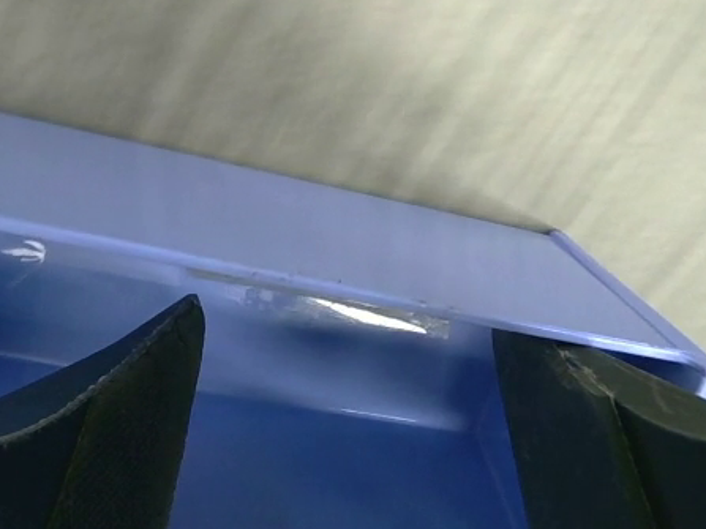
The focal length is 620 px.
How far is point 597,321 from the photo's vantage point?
12.0 centimetres

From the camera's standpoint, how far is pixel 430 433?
0.639 ft

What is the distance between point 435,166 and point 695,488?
0.116 metres

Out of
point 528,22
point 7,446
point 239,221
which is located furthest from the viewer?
point 528,22

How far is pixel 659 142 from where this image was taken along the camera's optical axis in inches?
6.67

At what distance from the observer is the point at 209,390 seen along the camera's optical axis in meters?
0.186

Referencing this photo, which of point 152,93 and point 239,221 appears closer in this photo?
point 239,221

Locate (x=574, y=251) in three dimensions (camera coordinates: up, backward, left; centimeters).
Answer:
(0.3, -16.7, -6.0)

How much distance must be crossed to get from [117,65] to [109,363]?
0.277 feet

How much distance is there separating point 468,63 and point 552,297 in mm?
67

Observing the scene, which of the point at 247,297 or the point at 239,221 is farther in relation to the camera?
the point at 247,297

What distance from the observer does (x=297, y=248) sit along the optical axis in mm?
118

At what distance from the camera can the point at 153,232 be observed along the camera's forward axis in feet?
0.349

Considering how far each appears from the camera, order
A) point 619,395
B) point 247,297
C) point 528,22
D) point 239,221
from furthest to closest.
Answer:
point 247,297, point 528,22, point 239,221, point 619,395

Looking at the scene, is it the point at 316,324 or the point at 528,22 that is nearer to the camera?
the point at 528,22

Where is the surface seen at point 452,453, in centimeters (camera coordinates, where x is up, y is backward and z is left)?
(-5.7, -18.9, -3.0)

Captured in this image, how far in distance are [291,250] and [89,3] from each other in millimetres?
84

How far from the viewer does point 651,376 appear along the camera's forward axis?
3.81 inches

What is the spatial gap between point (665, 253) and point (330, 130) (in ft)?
0.353

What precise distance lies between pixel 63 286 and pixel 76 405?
100 millimetres

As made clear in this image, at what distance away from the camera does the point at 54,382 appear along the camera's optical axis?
95 mm

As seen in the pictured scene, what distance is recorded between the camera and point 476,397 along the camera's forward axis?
196 millimetres

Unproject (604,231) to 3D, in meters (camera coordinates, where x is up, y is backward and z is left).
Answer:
(0.010, -0.180, -0.074)
